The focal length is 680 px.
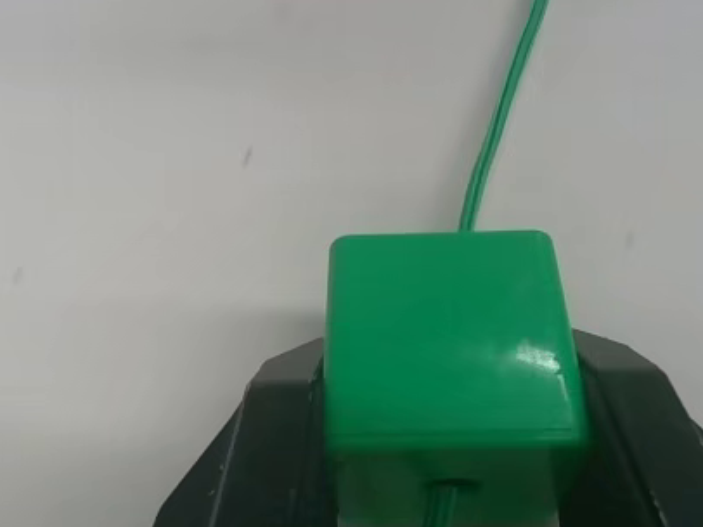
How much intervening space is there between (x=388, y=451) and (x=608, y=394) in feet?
0.080

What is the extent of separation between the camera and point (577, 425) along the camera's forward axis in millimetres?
69

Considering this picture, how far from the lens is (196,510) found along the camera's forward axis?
0.063 m

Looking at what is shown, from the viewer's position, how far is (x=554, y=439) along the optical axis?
0.226 ft

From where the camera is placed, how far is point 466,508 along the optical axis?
0.289 ft

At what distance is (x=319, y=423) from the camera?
7.2 centimetres

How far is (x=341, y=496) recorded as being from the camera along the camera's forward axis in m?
0.085

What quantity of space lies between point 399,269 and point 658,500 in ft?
0.123

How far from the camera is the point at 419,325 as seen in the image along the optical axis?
7.7cm

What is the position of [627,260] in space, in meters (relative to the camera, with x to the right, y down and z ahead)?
(0.051, -0.001, 0.123)

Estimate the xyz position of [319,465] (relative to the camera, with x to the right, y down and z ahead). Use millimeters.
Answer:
(-3, 21, 70)

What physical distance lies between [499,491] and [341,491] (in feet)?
0.064

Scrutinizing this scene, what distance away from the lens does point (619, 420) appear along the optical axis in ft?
0.220

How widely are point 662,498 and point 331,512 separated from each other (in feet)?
0.124

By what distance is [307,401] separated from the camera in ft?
0.237

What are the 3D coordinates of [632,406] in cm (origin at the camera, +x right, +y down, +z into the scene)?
(2.9, 1.5, 6.9)
